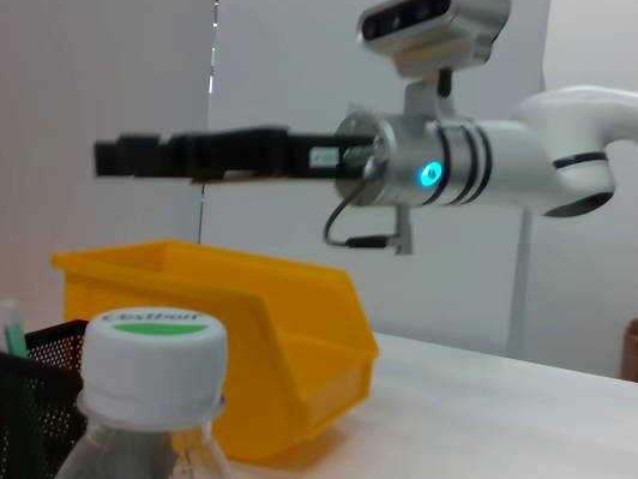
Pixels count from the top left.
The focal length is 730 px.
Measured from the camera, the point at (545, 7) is 81 cm away.
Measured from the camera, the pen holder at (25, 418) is 34 cm away.
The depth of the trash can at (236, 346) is 48 cm.
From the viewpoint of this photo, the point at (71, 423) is 34 cm away.
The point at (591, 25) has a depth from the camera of 219 cm.
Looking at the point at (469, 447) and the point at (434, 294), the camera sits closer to the point at (469, 447).
